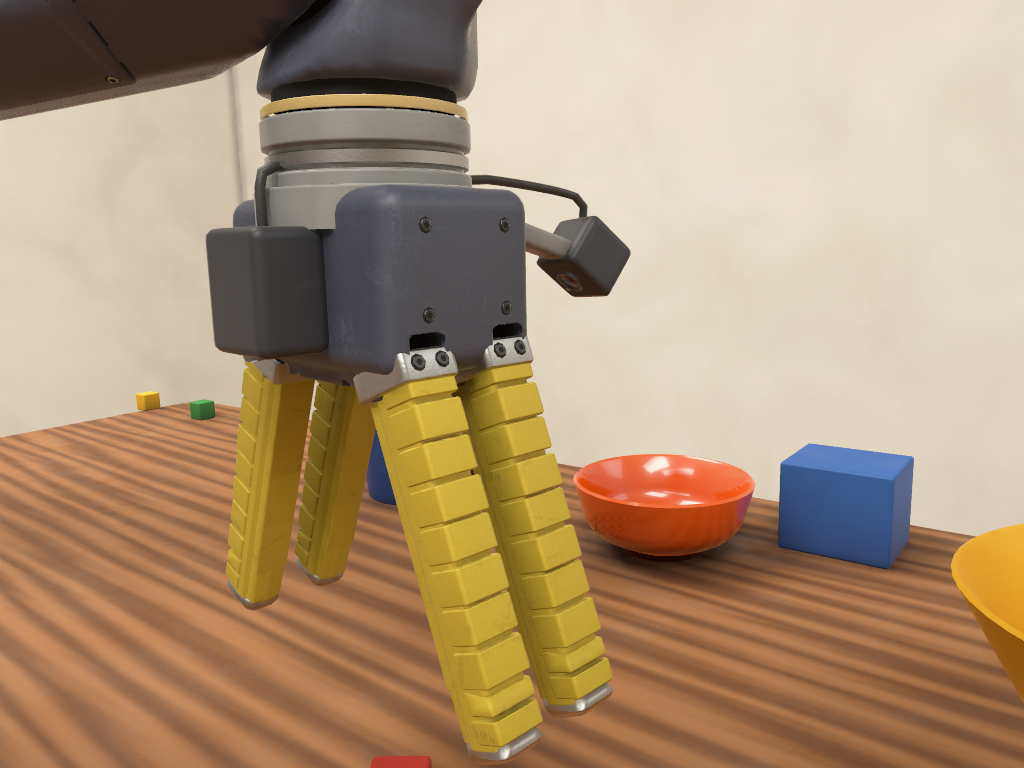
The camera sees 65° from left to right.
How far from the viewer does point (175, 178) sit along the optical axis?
9.885 ft

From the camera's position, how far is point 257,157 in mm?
3149

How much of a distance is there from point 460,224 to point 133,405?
3077mm

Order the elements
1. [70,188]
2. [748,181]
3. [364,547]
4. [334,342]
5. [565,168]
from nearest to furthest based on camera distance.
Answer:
[334,342]
[364,547]
[748,181]
[565,168]
[70,188]

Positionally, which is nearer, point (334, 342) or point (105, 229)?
point (334, 342)

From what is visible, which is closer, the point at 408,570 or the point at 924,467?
the point at 408,570

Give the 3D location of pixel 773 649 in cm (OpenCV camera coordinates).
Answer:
(13.3, 13.5, 40.6)

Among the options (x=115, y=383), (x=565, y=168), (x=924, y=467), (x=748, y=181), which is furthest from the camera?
(x=115, y=383)

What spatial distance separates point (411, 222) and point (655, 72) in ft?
6.825

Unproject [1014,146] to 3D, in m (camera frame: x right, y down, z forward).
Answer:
(1.039, -0.491, 1.646)

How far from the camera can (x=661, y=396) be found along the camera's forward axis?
223.1 cm

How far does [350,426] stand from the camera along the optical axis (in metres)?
0.294

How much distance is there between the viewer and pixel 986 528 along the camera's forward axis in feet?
5.867

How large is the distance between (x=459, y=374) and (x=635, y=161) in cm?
205.1

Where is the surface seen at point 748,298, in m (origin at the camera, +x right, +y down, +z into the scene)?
(0.605, -0.219, 2.037)

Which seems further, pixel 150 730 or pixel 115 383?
pixel 115 383

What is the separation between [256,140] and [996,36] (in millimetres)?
2514

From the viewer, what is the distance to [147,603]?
478 mm

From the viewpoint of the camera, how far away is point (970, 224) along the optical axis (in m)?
1.715

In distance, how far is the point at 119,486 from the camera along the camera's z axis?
71.9 centimetres

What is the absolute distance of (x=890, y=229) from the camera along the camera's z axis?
1812 mm

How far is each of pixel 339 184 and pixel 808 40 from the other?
194.6 centimetres

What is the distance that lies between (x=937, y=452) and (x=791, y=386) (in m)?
0.359
